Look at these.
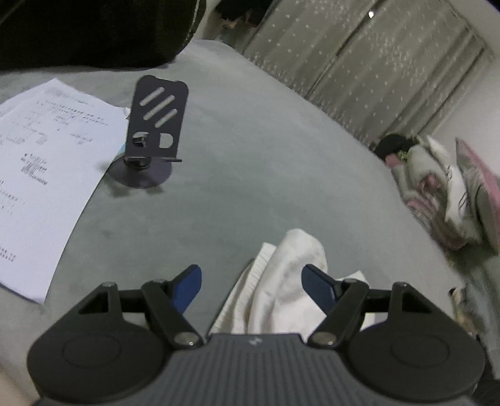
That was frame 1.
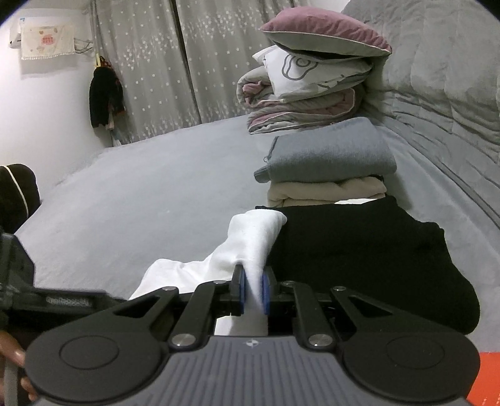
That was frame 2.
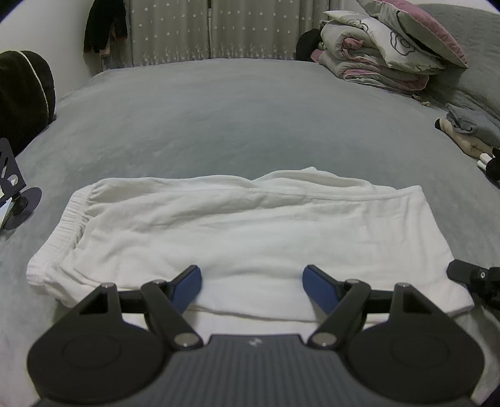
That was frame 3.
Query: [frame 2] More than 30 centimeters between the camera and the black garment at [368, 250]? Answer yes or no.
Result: No
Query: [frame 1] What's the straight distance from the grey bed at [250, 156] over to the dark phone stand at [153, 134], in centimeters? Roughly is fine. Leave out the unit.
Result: 21
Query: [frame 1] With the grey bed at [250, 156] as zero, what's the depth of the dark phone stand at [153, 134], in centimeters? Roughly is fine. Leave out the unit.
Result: -19
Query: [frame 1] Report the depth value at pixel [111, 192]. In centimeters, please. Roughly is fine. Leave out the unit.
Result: 18
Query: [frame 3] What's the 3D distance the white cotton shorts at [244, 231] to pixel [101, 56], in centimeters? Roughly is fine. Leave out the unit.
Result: 277
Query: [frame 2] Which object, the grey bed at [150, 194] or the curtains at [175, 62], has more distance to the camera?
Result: curtains
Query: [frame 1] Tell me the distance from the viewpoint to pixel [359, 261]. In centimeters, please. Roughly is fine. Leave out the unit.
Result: 34
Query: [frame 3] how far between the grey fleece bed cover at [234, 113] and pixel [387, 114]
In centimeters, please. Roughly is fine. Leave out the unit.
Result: 41
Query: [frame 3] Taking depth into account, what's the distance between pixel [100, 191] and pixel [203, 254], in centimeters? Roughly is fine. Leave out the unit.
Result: 11
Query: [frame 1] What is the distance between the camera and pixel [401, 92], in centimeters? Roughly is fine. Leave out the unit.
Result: 185
